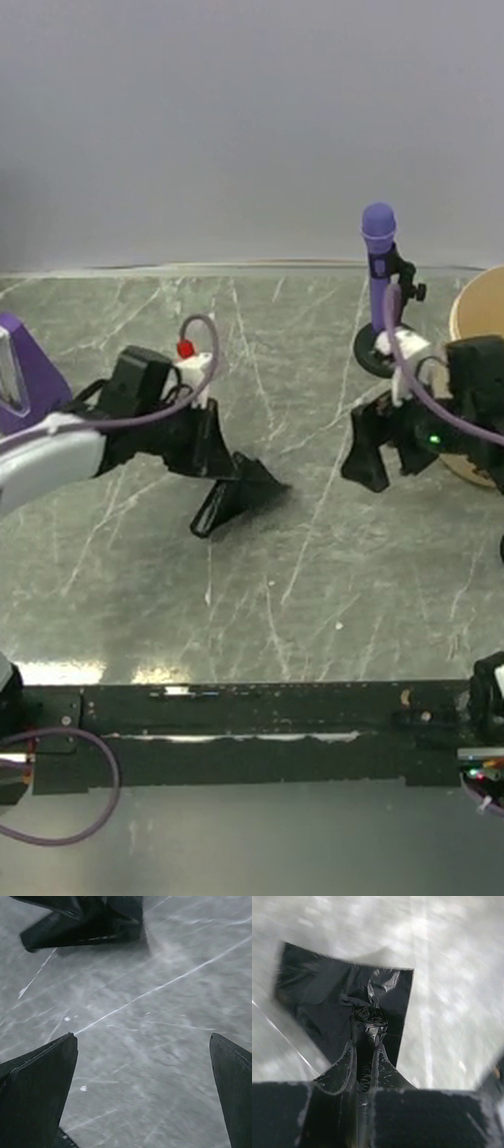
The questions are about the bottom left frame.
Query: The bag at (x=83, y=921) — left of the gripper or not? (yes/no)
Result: Yes
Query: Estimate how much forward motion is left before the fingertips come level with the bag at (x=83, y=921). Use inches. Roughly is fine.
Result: Approx. 8 inches
